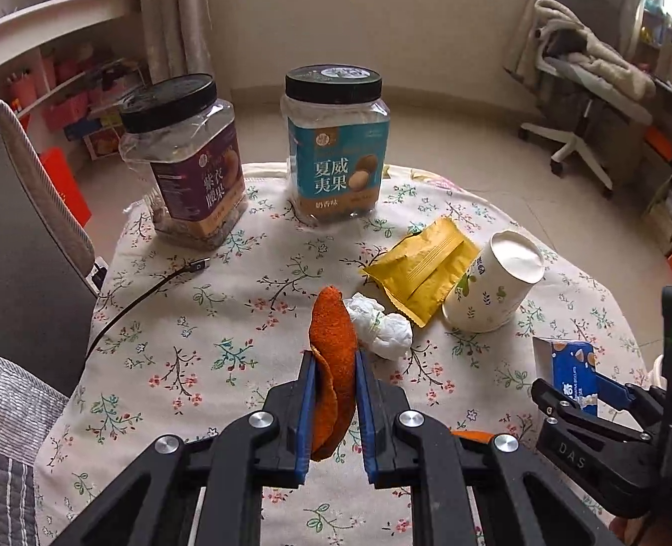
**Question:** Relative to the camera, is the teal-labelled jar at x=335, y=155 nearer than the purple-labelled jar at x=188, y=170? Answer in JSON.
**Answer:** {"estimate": false}

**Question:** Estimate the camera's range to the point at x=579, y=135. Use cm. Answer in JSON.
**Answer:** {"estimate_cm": 102.5}

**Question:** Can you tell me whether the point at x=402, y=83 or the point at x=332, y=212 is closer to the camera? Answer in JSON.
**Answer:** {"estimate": "point at x=332, y=212"}

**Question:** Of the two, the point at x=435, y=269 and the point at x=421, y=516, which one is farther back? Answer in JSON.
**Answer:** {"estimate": "point at x=435, y=269"}

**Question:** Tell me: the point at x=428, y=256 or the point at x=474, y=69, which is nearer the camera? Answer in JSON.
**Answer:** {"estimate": "point at x=428, y=256"}

